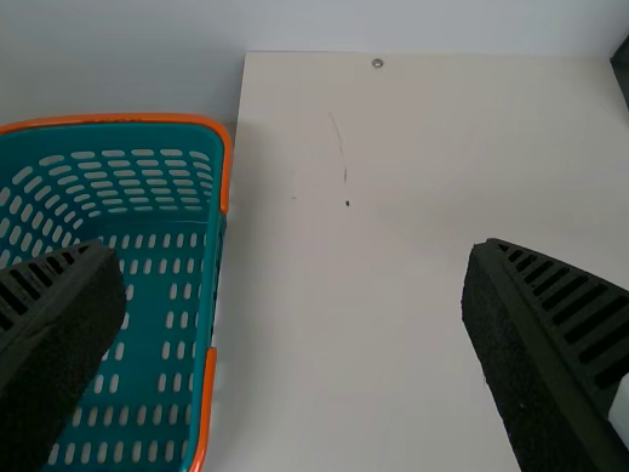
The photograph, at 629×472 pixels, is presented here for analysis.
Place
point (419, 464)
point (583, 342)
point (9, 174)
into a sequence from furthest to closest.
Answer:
point (9, 174), point (419, 464), point (583, 342)

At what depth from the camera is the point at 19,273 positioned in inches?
3.72

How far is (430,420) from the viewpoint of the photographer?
1.321ft

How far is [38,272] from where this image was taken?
0.097 m

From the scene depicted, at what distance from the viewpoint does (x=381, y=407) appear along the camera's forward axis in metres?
0.407

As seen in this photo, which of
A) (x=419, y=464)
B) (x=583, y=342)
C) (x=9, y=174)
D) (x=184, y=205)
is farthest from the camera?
(x=184, y=205)

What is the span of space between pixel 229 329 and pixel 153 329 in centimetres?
10.6

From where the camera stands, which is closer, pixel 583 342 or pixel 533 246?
pixel 583 342

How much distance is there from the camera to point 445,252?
466mm

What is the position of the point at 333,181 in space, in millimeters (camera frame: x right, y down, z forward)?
(21, -58, 500)

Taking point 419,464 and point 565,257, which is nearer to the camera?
point 419,464

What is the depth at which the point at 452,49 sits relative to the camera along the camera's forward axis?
576 millimetres

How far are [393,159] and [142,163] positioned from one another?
26.4 centimetres

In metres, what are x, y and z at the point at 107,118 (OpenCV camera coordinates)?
(-0.194, -0.111, 0.442)

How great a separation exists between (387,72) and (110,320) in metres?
0.523

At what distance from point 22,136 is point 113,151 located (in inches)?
3.13

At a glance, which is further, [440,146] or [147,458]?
[440,146]

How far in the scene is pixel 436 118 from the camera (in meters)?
0.534

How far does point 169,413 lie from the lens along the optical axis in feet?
1.502

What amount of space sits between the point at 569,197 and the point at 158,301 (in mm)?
451

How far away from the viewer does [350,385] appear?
41.5 centimetres

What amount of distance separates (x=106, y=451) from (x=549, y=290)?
46.4 cm

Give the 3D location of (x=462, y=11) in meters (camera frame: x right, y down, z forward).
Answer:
(0.171, -0.260, 0.528)
